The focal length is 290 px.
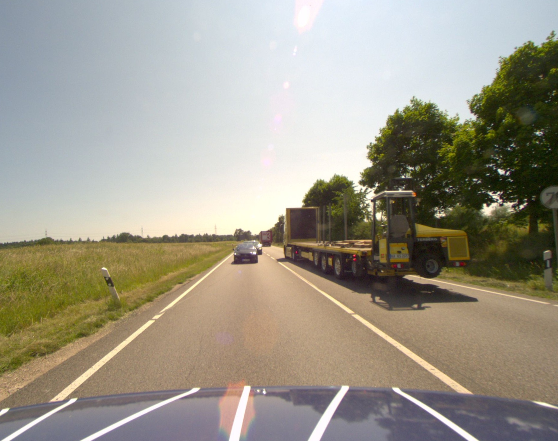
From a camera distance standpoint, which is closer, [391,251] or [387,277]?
[387,277]

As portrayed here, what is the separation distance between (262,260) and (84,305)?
15.8m

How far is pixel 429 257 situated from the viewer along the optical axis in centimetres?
613

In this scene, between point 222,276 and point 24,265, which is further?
point 222,276

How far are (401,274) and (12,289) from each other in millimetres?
10618

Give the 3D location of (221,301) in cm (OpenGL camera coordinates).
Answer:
(-165, -226, -782)

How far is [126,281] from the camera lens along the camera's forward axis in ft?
32.6

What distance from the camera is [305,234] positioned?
20.6 metres

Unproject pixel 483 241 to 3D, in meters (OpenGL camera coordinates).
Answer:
(3.95, -0.45, -6.15)

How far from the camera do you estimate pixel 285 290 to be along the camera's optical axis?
9291 mm

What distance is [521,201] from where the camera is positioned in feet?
45.6

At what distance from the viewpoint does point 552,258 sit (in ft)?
40.1

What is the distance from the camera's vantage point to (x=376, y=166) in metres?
20.7

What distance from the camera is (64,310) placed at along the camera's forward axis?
6660 mm

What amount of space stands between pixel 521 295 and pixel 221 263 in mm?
16087

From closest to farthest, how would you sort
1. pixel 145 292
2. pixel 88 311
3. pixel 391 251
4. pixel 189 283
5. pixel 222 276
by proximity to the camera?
pixel 88 311, pixel 391 251, pixel 145 292, pixel 189 283, pixel 222 276

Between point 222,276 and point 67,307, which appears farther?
point 222,276

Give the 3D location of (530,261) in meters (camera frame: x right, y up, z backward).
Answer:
(9.93, -1.71, -12.73)

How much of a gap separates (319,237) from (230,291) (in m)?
12.3

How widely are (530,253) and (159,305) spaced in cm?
1380

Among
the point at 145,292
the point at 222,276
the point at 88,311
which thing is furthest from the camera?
the point at 222,276

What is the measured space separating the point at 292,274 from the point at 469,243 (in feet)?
27.4

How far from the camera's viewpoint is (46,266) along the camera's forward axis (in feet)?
32.6
